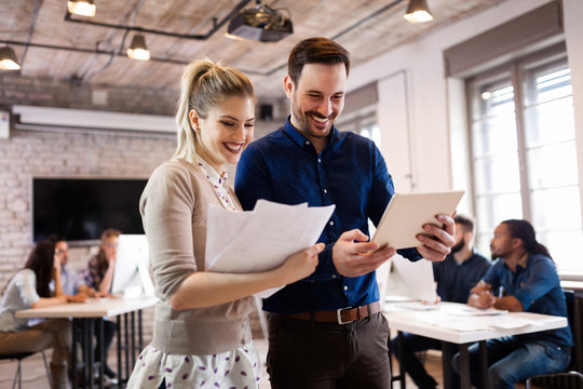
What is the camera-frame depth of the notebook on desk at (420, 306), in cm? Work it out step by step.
Edge pixels: (397, 305), (439, 307)
Actual span across the line of sight ≈ 27.0 cm
Span in the image = sqrt((439 - 397)^2 + (307 - 305)^2) = 42 px
Focal length ≈ 540 px
Depth = focal length * actual span / span in the image = 540 * 27.0 / 42 = 347.1 cm
